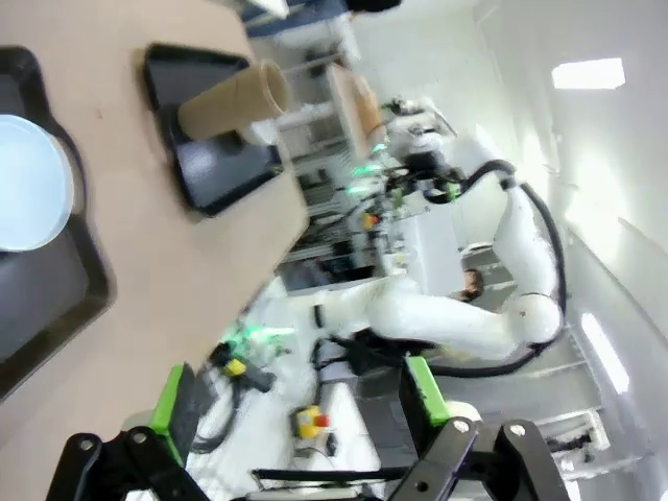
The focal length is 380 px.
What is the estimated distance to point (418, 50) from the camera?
435.2 cm

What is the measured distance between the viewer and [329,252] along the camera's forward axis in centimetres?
246.5

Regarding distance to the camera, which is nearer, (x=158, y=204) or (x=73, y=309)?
(x=73, y=309)

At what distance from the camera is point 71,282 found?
1.055 ft

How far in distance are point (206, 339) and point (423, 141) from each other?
528 millimetres

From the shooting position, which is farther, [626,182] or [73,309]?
[626,182]

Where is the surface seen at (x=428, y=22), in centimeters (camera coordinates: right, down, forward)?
(133.2, -307.8, 414.7)

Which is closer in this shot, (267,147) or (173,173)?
(173,173)

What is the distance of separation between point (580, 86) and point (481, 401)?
9.822ft

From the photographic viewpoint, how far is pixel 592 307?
3.03 meters

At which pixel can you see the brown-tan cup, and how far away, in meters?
[236,100], 0.495 meters

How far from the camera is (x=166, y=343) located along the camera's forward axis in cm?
44.3

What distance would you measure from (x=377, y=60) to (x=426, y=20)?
2.859 ft

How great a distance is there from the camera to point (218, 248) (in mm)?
598

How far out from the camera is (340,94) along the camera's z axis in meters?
2.08

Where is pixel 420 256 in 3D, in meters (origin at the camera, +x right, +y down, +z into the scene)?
(0.624, -0.018, 2.465)

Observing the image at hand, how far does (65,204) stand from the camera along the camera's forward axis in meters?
0.28

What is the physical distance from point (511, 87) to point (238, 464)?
4.84m
